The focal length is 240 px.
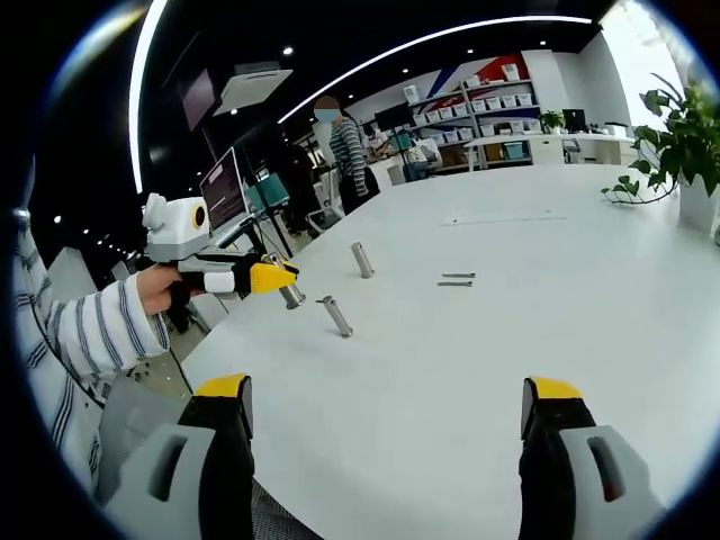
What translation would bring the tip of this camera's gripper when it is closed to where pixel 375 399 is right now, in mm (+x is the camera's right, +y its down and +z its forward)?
(-4, 64, 93)

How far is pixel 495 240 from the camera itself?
0.40m

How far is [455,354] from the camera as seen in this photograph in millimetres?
233

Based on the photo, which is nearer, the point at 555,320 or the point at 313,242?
the point at 555,320

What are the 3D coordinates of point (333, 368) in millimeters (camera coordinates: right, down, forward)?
(-52, 115, 276)

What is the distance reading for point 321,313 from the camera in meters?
0.39

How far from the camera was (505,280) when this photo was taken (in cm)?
29.7

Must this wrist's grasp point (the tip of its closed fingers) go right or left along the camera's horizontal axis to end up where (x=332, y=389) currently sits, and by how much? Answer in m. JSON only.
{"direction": "left", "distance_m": 0.053}

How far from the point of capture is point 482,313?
26.7 centimetres

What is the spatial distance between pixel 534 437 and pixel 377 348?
21.7 centimetres

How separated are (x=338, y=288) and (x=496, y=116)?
17.198 ft

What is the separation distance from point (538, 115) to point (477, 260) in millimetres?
5192

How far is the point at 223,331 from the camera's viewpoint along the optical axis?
466 mm

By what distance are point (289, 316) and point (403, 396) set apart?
284mm

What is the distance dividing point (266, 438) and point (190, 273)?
0.649ft

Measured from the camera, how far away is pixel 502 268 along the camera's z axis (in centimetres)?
32.2

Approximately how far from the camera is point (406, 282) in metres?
0.38

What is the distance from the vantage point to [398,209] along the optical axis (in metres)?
0.76

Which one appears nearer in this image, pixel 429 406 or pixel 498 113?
pixel 429 406

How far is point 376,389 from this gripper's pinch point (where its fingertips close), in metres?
0.12

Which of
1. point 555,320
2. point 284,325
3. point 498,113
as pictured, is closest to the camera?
point 555,320

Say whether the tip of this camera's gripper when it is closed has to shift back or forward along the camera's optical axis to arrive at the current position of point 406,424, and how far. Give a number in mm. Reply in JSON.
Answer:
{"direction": "forward", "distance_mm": 58}

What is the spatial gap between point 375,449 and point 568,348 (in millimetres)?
210

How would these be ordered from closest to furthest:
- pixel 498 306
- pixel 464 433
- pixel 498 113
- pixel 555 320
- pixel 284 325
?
pixel 464 433, pixel 555 320, pixel 498 306, pixel 284 325, pixel 498 113

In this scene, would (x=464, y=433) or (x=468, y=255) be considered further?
(x=468, y=255)

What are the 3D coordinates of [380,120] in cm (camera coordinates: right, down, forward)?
(8.9, -256.9, 336.3)

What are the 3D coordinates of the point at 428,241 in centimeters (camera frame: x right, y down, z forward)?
(11.0, -7.1, 48.5)
